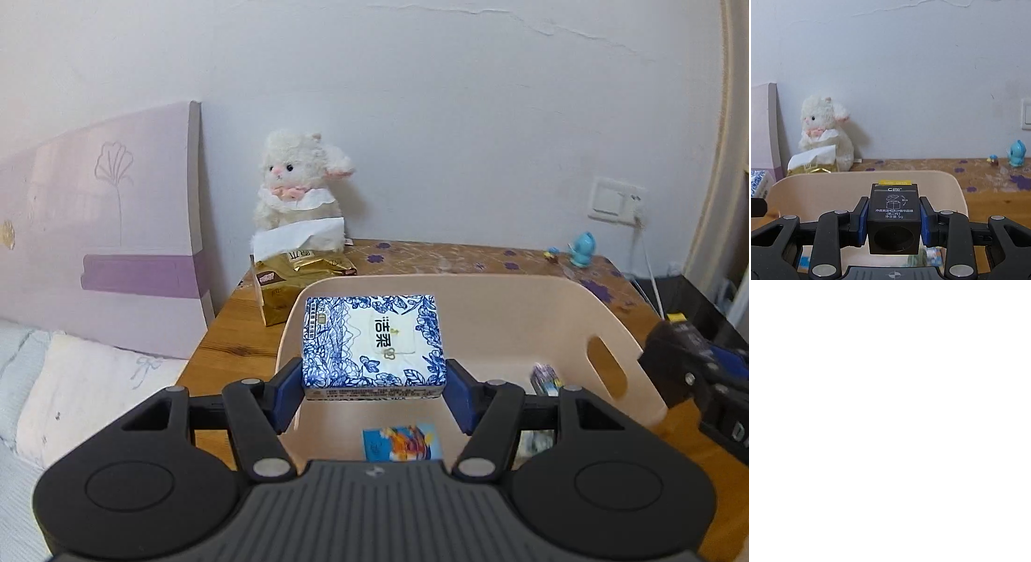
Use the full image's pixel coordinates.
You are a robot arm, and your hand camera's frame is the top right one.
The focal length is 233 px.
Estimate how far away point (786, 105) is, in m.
0.735
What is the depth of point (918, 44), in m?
0.587
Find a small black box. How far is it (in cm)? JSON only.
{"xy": [894, 216], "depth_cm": 11.7}
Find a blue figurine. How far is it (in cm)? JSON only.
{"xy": [1017, 153], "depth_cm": 56.7}
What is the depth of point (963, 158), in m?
0.669
